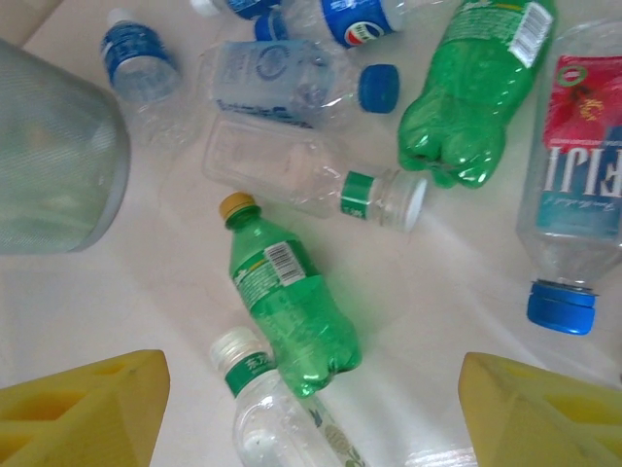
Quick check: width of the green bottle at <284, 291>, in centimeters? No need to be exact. I'd put it at 6 centimeters.
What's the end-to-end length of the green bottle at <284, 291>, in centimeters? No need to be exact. around 16 centimeters
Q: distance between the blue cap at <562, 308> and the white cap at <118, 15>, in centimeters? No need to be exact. 46 centimeters
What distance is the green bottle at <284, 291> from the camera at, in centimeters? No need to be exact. Approximately 26 centimeters.
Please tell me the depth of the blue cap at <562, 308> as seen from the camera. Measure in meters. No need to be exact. About 0.19 meters from the camera.
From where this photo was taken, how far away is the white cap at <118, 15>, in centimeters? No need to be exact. It's 39 centimeters away.
